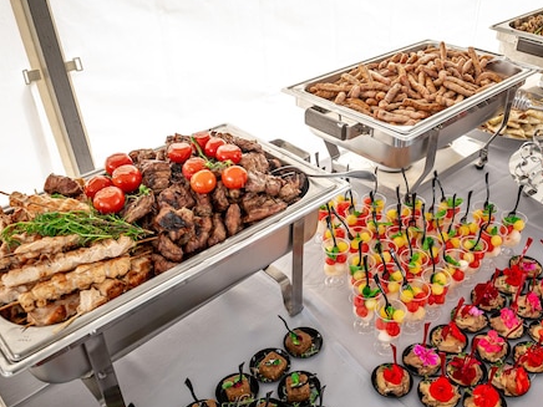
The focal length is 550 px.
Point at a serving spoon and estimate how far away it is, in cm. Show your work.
Position in the image: (330, 173)
Edge pixels: (270, 171), (376, 177)
Size in the image = √((376 − 270)² + (177 − 171)²) = 106 px
True size ≈ 17.7 cm
Distance = focal length × true size ÷ size in the image = 550 × 17.7 ÷ 106 = 91.8 cm
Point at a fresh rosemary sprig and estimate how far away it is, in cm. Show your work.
Position in the image: (75, 227)
Edge pixels: (5, 228), (150, 232)
Size in the image = √((150 − 5)² + (232 − 228)²) = 145 px
True size ≈ 19.3 cm
Distance = focal length × true size ÷ size in the image = 550 × 19.3 ÷ 145 = 73.2 cm
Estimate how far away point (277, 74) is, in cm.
146.5
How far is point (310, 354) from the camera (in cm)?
89.0
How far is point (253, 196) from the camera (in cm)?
82.9
